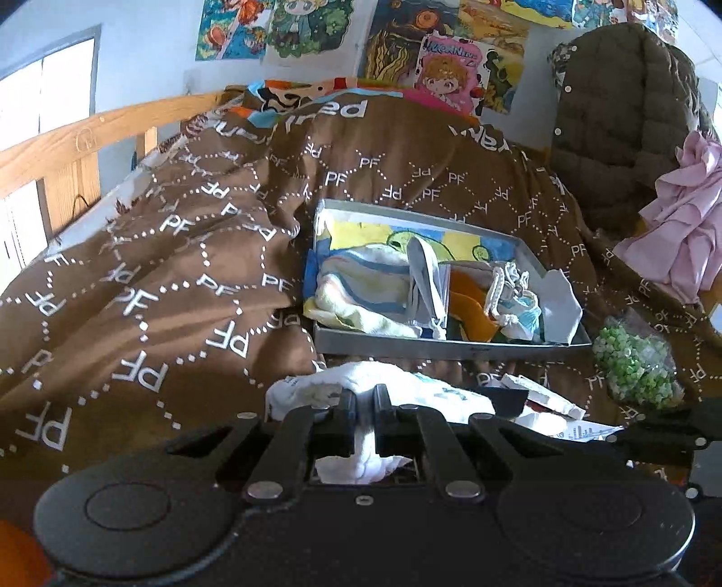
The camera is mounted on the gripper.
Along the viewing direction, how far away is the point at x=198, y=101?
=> Roughly 62.1 cm.
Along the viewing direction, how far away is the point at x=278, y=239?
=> Roughly 34.8 cm.
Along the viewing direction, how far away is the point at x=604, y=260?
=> Roughly 53.4 cm.
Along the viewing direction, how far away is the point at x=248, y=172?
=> Roughly 45.5 cm.
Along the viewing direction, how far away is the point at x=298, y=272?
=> Roughly 36.0 cm.
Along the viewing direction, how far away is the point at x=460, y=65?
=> Roughly 84.2 cm.
